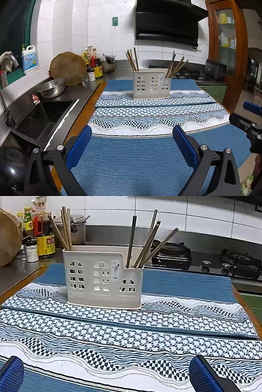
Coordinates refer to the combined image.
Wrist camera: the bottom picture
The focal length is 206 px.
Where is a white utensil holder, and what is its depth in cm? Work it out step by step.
Location: (103, 282)
Endpoints: (64, 276), (142, 282)
Size in the image = √((142 - 64)² + (282 - 276)²) = 78 px
Actual size ≈ 19.1 cm
Distance = focal length × actual size / size in the image = 206 × 19.1 / 78 = 50.4 cm
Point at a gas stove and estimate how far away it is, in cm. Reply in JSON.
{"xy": [222, 265], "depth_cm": 86.9}
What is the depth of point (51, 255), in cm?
103.9
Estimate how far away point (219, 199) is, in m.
1.04
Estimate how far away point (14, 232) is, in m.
0.82
